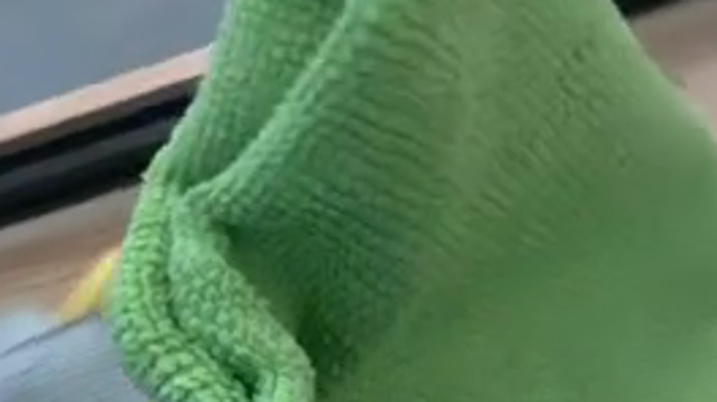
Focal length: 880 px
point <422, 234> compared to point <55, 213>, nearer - Point <422, 234>.
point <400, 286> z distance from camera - 5 inches.
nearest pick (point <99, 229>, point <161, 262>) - Point <161, 262>.
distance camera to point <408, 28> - 4 inches.
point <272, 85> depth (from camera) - 4 inches.
